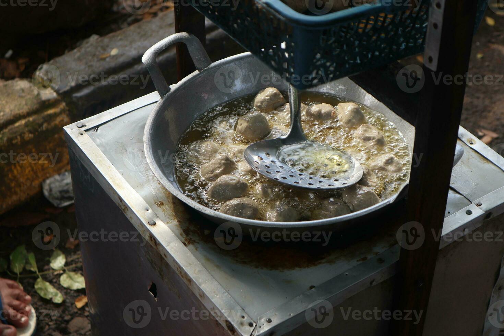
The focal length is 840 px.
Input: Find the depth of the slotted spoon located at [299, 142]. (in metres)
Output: Looks like 1.161 m.
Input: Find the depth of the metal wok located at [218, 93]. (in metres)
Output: Looks like 1.249 m.
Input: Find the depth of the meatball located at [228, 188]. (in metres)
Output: Looks like 1.088 m.
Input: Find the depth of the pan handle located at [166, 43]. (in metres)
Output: Looks like 1.145 m.
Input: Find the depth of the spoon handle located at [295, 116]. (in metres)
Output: Looks like 1.160 m.
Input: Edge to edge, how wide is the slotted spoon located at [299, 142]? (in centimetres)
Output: roughly 15.1 cm
